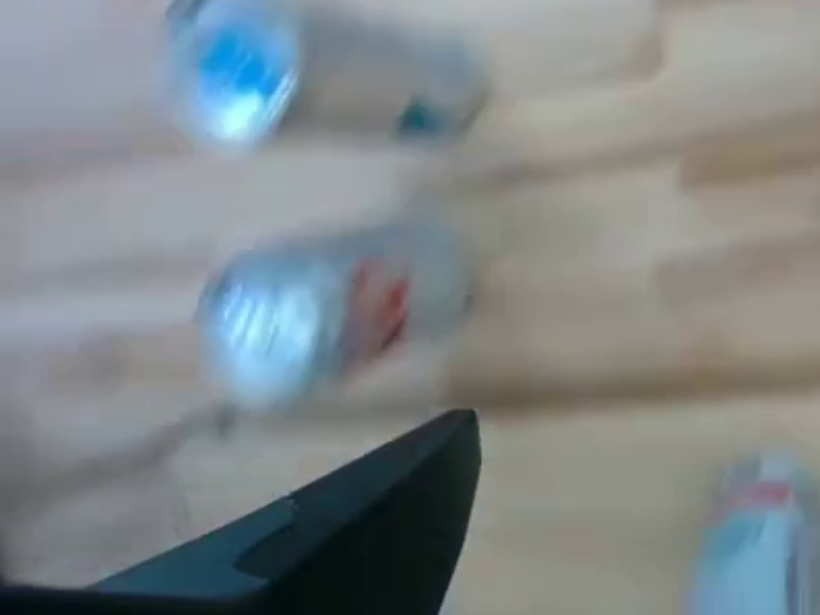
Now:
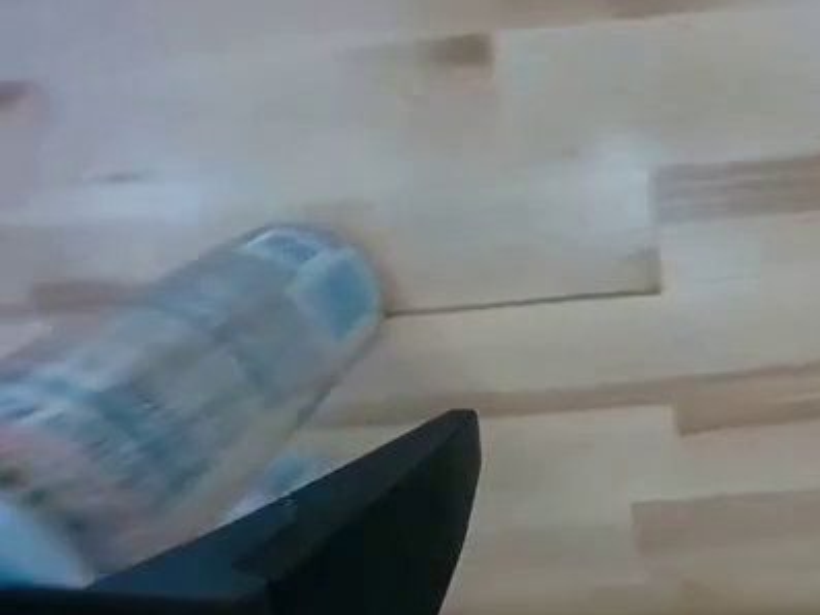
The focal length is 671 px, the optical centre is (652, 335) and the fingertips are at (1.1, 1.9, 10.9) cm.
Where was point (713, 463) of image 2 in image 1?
[711, 216]
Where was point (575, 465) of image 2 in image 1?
[606, 223]
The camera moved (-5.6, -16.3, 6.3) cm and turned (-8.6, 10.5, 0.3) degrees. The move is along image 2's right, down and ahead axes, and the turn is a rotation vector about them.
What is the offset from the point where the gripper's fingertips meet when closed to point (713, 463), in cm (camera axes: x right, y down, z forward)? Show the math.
In image 1: (711, 216)
Lens distortion: small
Without the rotation = (711, 216) rotated by (8.6, -10.5, -0.3) degrees = (586, 108)
Shift in y = 108 − 463 = -355 px
Pixels from centre = 108 − 335 = -227 px
Depth = (focal length × move down − pixels from centre × move ahead) ÷ shift = (671 × (-16.3) − (-227) × 6.3) ÷ (-355) = (-10937.3 − (-1430.1)) ÷ (-355) = -9507.2 ÷ (-355) = 26.8 cm
Right of the camera = (x − centre x) × depth ÷ focal length = (713 − 652) × 26.8 ÷ 671 = 2.4 cm
Down from the camera = (y − centre y) × depth ÷ focal length = (463 − 335) × 26.8 ÷ 671 = 5.1 cm
From the fingertips = (right, down, depth) − fingertips = (2.4, 5.1, 26.8) − (1.1, 1.9, 10.9) = (1.3, 3.2, 15.9) cm
Between the fingers? no
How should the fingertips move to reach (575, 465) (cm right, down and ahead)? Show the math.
In image 1: (606, 223)
Lens distortion: small
Without the rotation = (606, 223) rotated by (8.6, -10.5, -0.3) degrees = (474, 111)
Shift in y = 111 − 465 = -354 px
Pixels from centre = 111 − 335 = -224 px
Depth = (focal length × move down − pixels from centre × move ahead) ÷ shift = (671 × (-16.3) − (-224) × 6.3) ÷ (-354) = (-10937.3 − (-1411.2)) ÷ (-354) = -9526.1 ÷ (-354) = 26.9 cm
Right of the camera = (x − centre x) × depth ÷ focal length = (575 − 652) × 26.9 ÷ 671 = -3.1 cm
Down from the camera = (y − centre y) × depth ÷ focal length = (465 − 335) × 26.9 ÷ 671 = 5.2 cm
From the fingertips = (right, down, depth) − fingertips = (-3.1, 5.2, 26.9) − (1.1, 1.9, 10.9) = (-4.2, 3.3, 16.0) cm
Between the fingers? no
